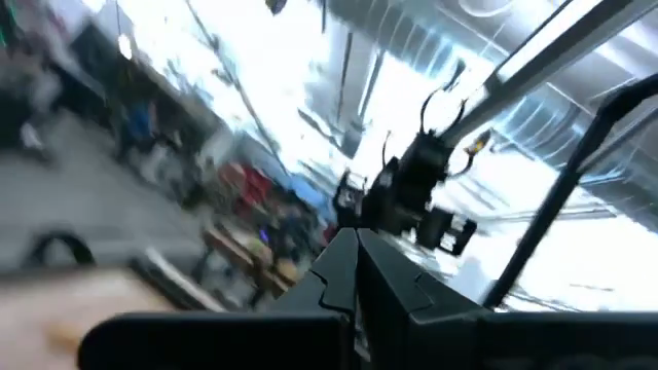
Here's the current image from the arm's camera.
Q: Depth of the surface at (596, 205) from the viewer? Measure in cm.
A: Roughly 286.4 cm from the viewpoint.
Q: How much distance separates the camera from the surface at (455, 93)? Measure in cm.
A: The depth is 264.6 cm.
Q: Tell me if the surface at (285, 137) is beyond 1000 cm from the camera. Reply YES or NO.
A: NO
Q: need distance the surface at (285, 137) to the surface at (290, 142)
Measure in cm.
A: Somewhere around 10.7 cm.
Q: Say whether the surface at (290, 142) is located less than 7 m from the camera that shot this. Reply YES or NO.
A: YES
